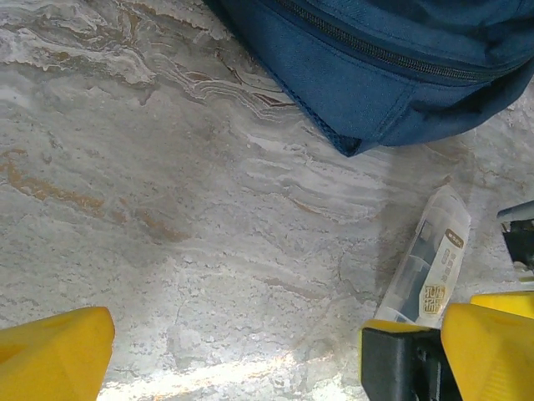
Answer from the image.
How far would my fingertips travel in a straight line to get to the student bag seen at (400, 75)? (Unit: mm) Roughly is fine.
=> 159 mm, roughly.
